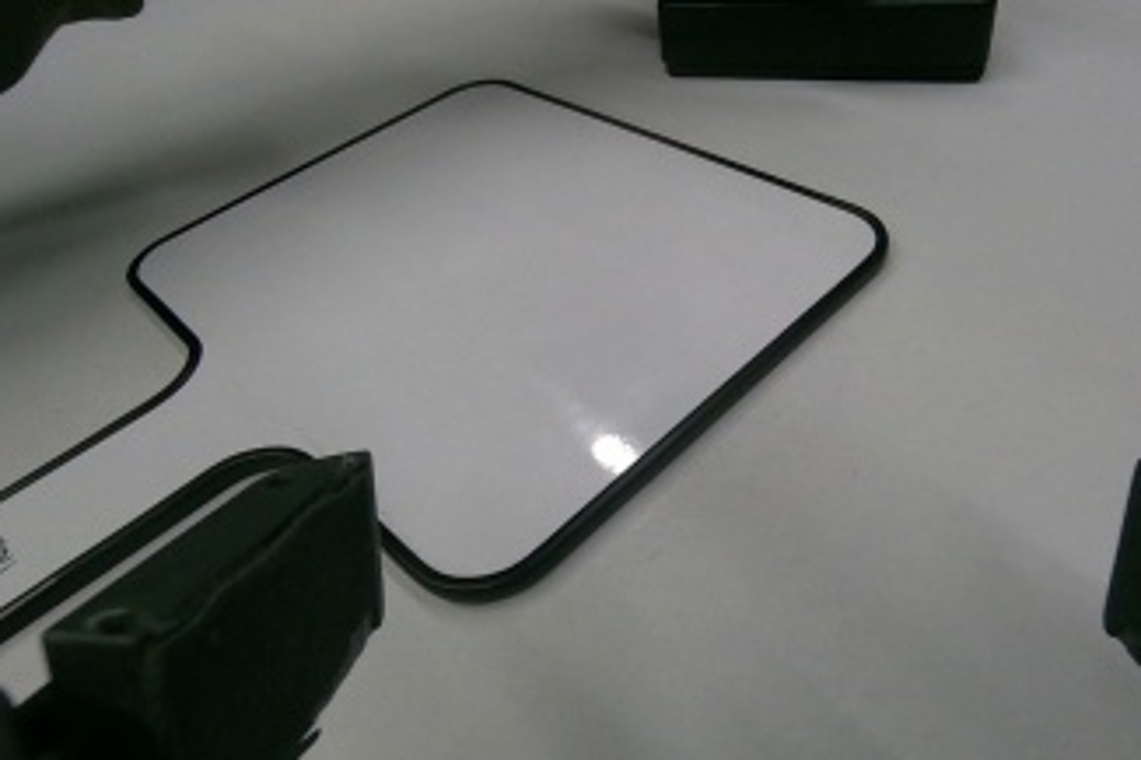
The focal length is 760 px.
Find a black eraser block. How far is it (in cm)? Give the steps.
Location: (771, 40)
Edges: (663, 40), (988, 40)
Size in the image = 988 - 663 = 325 px
True size ~ 12.2 cm
Distance = focal length * true size / size in the image = 760 * 12.2 / 325 = 28.5 cm
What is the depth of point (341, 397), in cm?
20.2
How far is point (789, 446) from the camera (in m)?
0.18
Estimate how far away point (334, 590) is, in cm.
7.8
